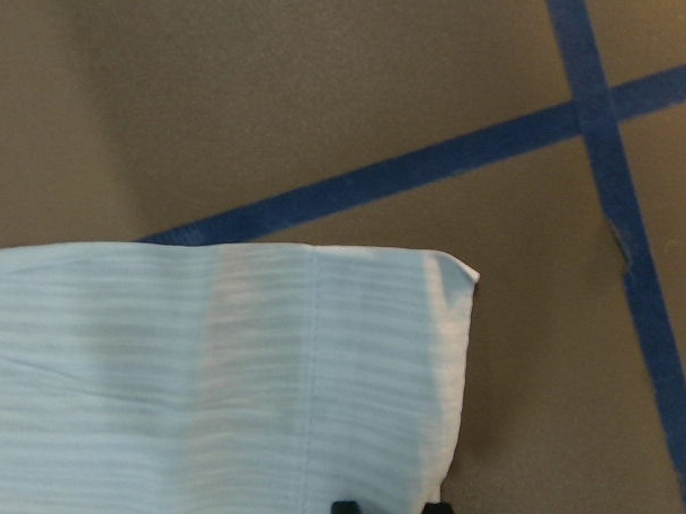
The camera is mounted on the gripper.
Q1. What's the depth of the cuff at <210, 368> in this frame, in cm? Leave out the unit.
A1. 15.0

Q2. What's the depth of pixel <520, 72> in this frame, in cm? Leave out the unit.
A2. 14.6

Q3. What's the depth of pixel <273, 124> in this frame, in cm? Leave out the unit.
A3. 14.9

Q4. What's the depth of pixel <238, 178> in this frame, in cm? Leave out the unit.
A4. 15.1

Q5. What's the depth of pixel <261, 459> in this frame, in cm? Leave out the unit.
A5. 15.2

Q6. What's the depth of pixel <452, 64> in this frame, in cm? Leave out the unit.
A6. 14.6

